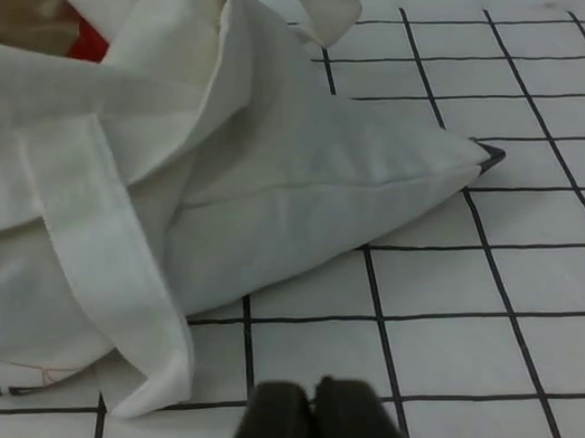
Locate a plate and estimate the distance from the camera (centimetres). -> I can't spot any plate.
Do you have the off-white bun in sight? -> No.
